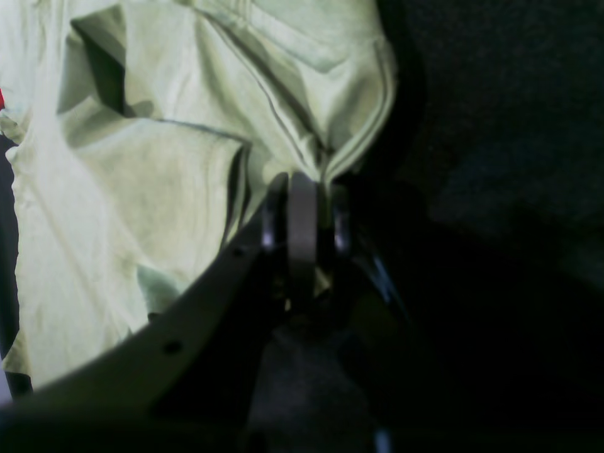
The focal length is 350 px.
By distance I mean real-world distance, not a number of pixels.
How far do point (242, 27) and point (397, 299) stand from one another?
106 millimetres

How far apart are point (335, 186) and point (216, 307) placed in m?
0.05

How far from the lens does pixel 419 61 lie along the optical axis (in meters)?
0.09

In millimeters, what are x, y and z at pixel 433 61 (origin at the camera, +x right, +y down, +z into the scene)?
(36, -45, 92)

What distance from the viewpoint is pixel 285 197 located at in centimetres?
10.0

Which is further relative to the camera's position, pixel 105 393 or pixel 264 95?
pixel 264 95

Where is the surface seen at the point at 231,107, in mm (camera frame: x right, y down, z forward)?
(-26, -44, 130)

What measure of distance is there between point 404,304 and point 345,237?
1.07 inches

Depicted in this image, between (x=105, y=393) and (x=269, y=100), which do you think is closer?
(x=105, y=393)

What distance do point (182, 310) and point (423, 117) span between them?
8.0 cm

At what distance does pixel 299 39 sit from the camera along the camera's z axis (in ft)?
0.35

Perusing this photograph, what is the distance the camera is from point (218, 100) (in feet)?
0.43

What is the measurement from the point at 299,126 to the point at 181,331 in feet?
0.23

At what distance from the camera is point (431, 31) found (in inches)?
3.59

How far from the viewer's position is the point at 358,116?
0.322 feet

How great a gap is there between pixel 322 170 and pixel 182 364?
6.7cm

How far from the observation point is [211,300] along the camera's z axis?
0.227ft

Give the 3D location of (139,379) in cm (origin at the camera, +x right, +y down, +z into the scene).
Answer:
(-2.4, 2.3, 5.2)

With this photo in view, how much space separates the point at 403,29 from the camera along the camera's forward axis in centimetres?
9.5

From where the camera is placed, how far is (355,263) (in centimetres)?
8.6
